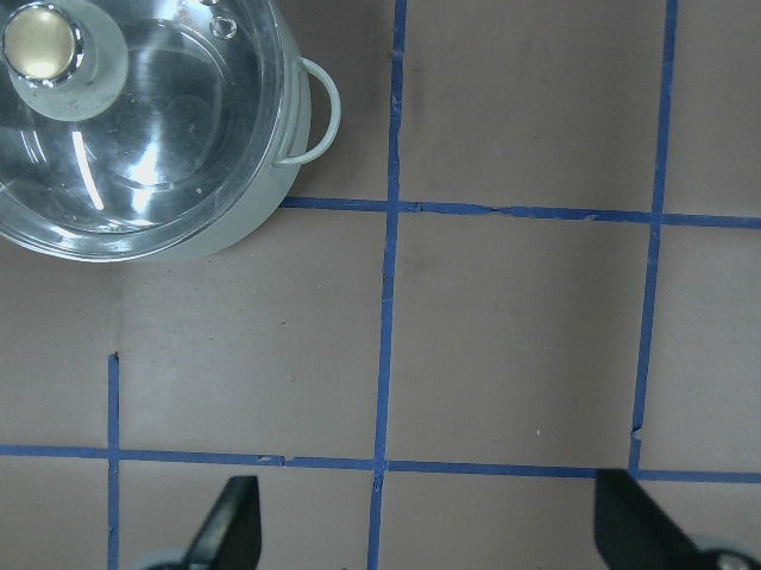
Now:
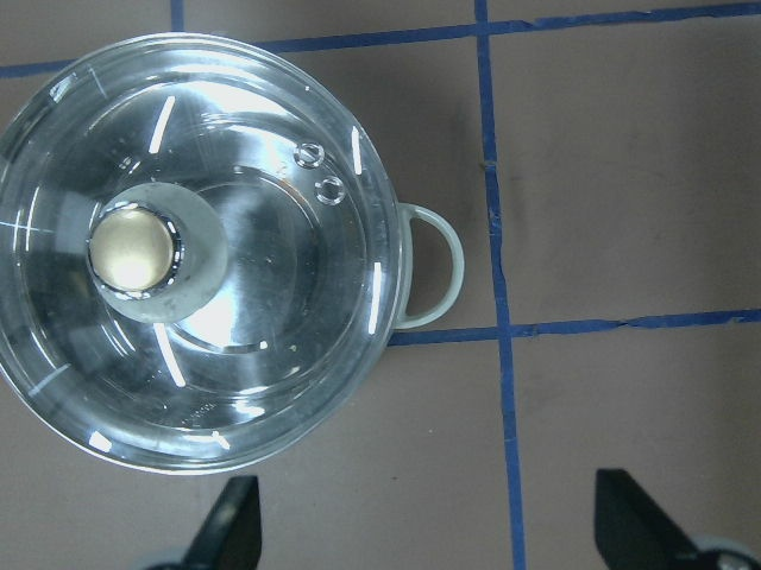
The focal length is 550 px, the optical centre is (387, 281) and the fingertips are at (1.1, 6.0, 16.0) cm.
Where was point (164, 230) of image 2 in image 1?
[70, 32]
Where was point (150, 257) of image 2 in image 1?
[54, 50]
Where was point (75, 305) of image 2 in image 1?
out of view
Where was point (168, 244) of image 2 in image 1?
[71, 43]
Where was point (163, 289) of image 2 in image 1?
[64, 81]
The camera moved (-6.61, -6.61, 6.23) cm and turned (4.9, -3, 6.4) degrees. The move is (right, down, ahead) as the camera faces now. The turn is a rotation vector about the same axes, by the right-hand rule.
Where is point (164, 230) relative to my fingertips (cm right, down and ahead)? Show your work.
Match in image 1: (70, 32)
Lens distortion: small
Corrected for the turn = (70, 32) rotated by (-4.9, 3, -6.4) degrees = (95, 125)
Parallax in y = 125 − 230 = -105 px
Pixels from centre = 125 − 281 = -156 px
Depth = (focal length × move down − pixels from centre × move ahead) / parallax = (550 × (-6.61) − (-156) × 6.23) / (-105) = (-3635.5 − (-971.88)) / (-105) = -2663.62 / (-105) = 25.4 cm
Right of the camera = (x − centre x) × depth / focal length = (164 − 387) × 25.4 / 550 = -10.3 cm
Down from the camera = (y − centre y) × depth / focal length = (230 − 281) × 25.4 / 550 = -2.4 cm
From the fingertips = (right, down, depth) − fingertips = (-10.3, -2.4, 25.4) − (1.1, 6.0, 16.0) = (-11.4, -8.4, 9.4) cm
Between the fingers? no
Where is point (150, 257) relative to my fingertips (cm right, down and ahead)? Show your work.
Match in image 1: (54, 50)
Lens distortion: small
Corrected for the turn = (54, 50) rotated by (-4.9, 3, -6.4) degrees = (81, 144)
Parallax in y = 144 − 257 = -113 px
Pixels from centre = 144 − 281 = -137 px
Depth = (focal length × move down − pixels from centre × move ahead) / parallax = (550 × (-6.61) − (-137) × 6.23) / (-113) = (-3635.5 − (-853.51)) / (-113) = -2781.99 / (-113) = 24.6 cm
Right of the camera = (x − centre x) × depth / focal length = (150 − 387) × 24.6 / 550 = -10.6 cm
Down from the camera = (y − centre y) × depth / focal length = (257 − 281) × 24.6 / 550 = -1.1 cm
From the fingertips = (right, down, depth) − fingertips = (-10.6, -1.1, 24.6) − (1.1, 6.0, 16.0) = (-11.7, -7.1, 8.6) cm
Between the fingers? no
